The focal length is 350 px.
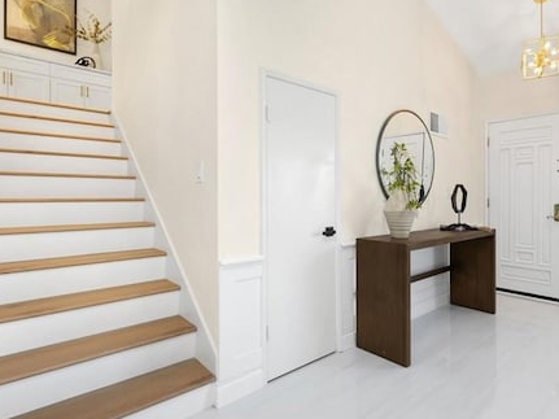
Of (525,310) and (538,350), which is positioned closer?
(538,350)

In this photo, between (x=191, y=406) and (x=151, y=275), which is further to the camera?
(x=151, y=275)

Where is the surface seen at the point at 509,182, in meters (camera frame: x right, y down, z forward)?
(2.81, -0.34, 4.13)

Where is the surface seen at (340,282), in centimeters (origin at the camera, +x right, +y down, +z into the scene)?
(48, 56, 274)

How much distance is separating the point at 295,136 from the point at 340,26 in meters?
1.05

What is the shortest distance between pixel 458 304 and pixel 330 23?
314cm

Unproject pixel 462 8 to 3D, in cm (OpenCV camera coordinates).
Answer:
(194, -213, 355)

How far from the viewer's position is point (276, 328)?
2357 millimetres

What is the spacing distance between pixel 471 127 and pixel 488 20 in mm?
1258

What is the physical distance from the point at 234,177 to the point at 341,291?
1285mm

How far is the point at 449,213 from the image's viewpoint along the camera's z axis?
3.97 m

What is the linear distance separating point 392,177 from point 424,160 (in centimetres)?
68

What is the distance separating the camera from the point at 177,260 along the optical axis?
246 centimetres

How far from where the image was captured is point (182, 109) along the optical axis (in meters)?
2.45

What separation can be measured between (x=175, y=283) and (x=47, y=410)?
35.4 inches

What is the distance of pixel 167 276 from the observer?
2542 mm

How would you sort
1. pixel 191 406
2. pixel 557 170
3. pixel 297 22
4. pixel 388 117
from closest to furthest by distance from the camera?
1. pixel 191 406
2. pixel 297 22
3. pixel 388 117
4. pixel 557 170

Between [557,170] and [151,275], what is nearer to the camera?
[151,275]

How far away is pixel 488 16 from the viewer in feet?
11.6

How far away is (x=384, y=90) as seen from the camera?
311 centimetres

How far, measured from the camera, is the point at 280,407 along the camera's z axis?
2.06 m

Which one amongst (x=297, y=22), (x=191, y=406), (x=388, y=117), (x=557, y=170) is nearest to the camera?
(x=191, y=406)

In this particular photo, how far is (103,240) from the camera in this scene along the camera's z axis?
255 centimetres
